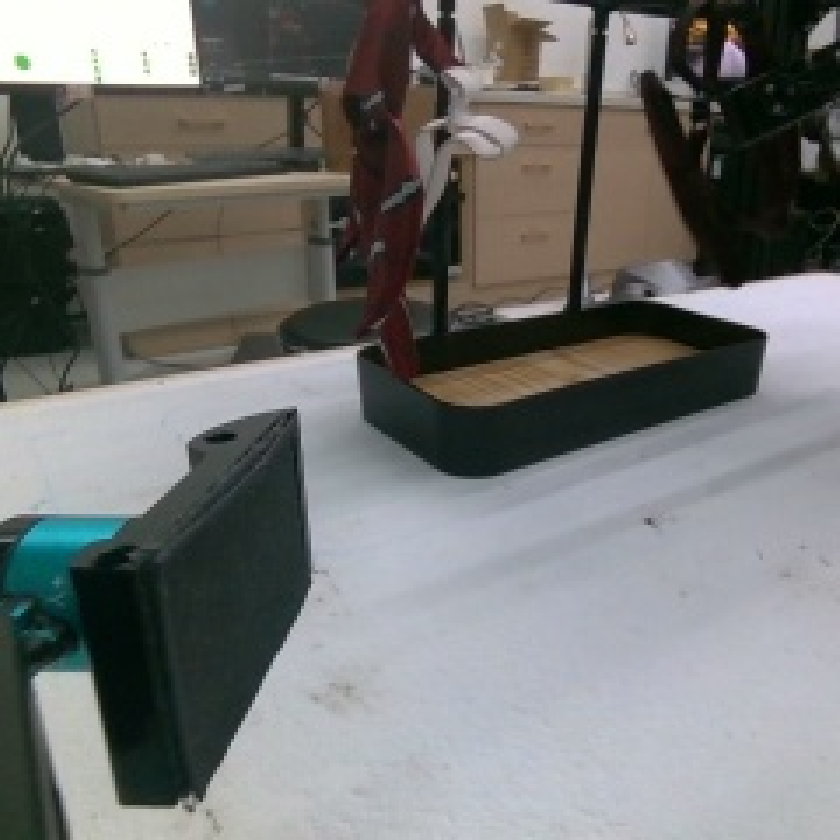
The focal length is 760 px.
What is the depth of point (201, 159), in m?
1.66
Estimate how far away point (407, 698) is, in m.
0.18
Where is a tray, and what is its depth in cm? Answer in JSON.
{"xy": [526, 407], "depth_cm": 29.7}
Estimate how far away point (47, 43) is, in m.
1.40
